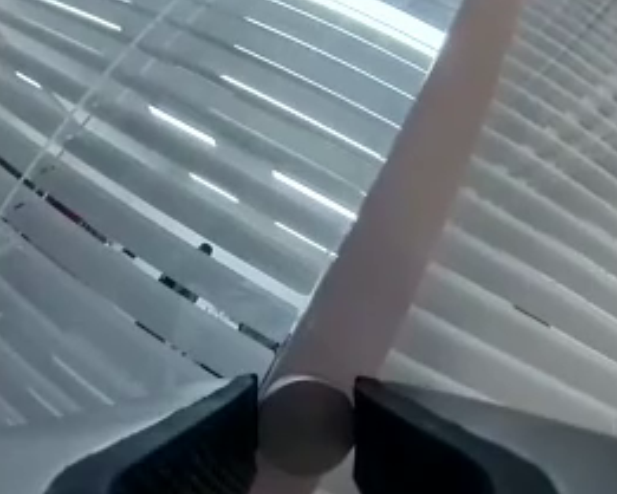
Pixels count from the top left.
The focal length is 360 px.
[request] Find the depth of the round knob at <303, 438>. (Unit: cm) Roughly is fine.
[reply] Around 11 centimeters.
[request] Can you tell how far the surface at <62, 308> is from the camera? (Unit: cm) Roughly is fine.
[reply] Around 14 centimeters.
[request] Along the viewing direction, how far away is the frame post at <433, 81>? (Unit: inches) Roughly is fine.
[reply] Around 6 inches.
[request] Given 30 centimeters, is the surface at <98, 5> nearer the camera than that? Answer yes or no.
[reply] Yes.
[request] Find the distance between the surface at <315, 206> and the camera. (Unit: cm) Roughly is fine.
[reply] Around 16 centimeters.
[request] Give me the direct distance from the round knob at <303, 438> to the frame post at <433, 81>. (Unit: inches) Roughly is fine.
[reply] Around 6 inches.
